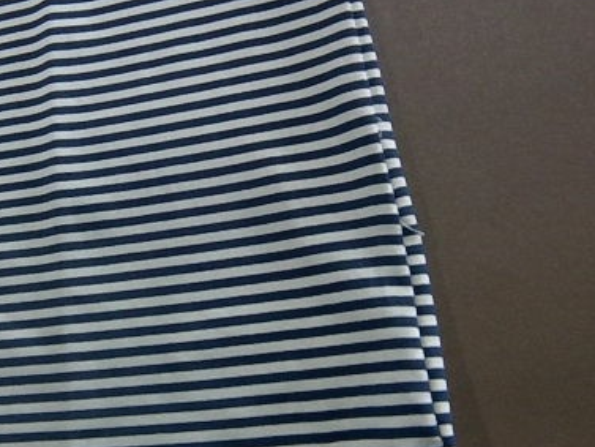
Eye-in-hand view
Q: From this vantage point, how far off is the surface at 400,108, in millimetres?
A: 244
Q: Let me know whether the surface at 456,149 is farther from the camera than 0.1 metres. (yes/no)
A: yes
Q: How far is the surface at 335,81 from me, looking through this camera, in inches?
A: 9.6
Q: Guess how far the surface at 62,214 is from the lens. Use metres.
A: 0.250
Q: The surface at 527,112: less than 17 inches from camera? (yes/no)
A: yes
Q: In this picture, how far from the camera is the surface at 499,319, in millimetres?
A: 225
